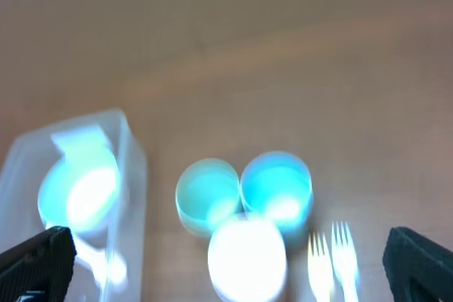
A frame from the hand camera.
Lining my fingers up with the teal cup at pixel column 208, row 196 takes a sideways move of 2 centimetres left.
In the wrist camera view, aligning the jaws with the fork at pixel column 344, row 257 takes a move of 13 centimetres right and 21 centimetres down.
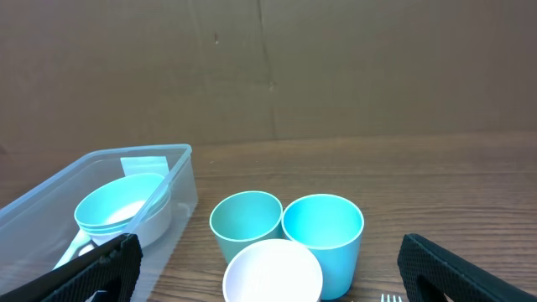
Lining my fingers up with the teal cup at pixel column 323, row 218 takes a sideways move of 6 centimetres right.
